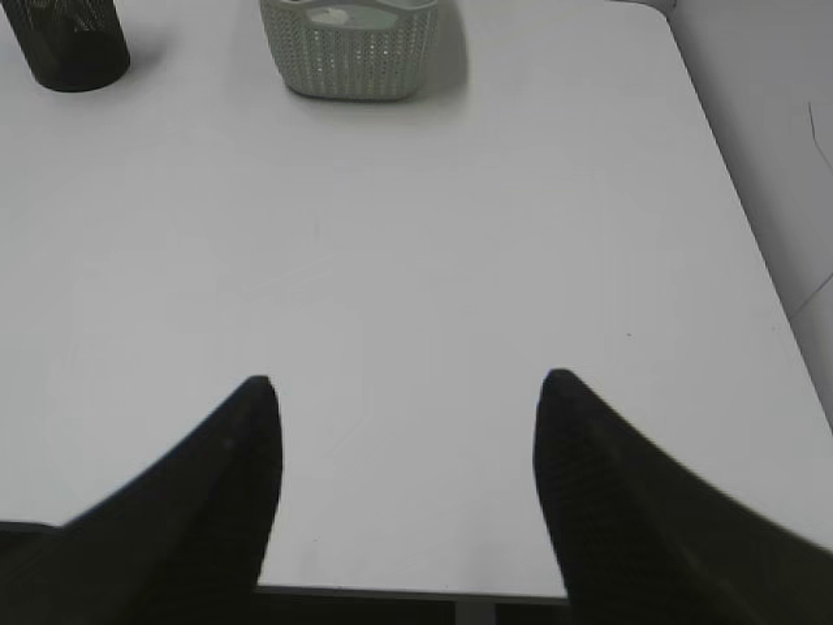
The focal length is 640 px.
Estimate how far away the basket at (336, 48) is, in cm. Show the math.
Real size ≈ 12.5 cm
Edges: (271, 50), (431, 50)
Size in the image = 431 - 271 = 160 px
Distance = focal length × real size / size in the image = 640 × 12.5 / 160 = 50.0 cm
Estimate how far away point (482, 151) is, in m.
0.51
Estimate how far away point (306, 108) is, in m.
0.53
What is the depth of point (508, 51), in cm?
59.9
